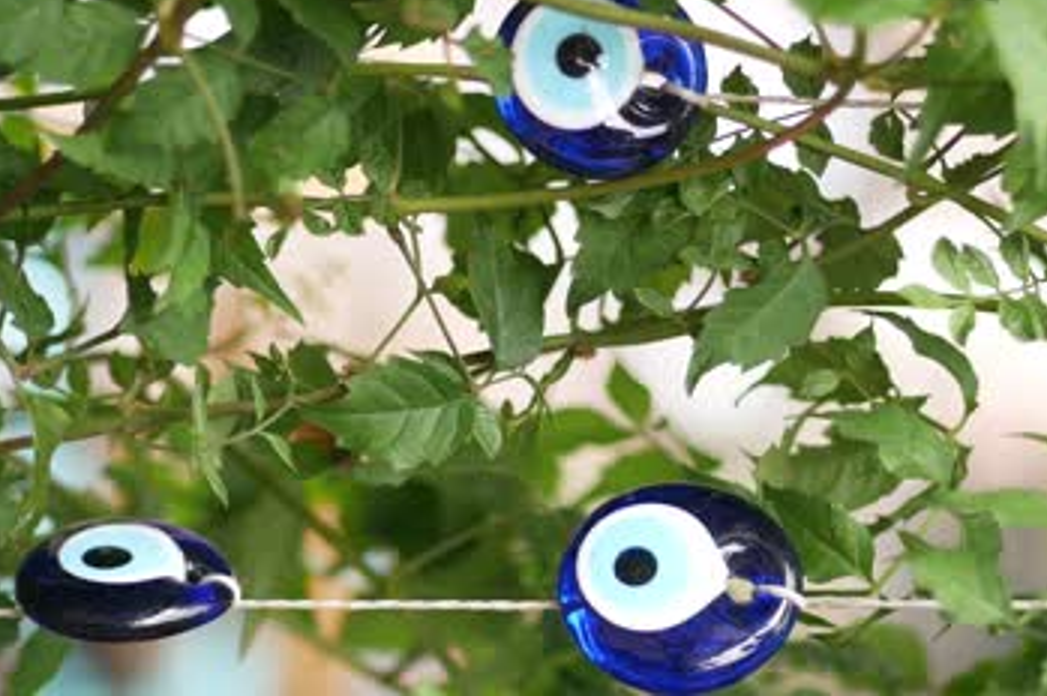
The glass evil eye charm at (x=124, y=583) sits 70.5 centimetres from the camera.
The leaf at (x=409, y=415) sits 69.9 centimetres from the camera.
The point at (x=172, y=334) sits 67.1 centimetres from the camera.
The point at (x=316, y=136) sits 63.1 centimetres from the camera.
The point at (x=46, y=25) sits 60.4 centimetres from the camera.
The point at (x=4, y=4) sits 60.3 centimetres from the camera.
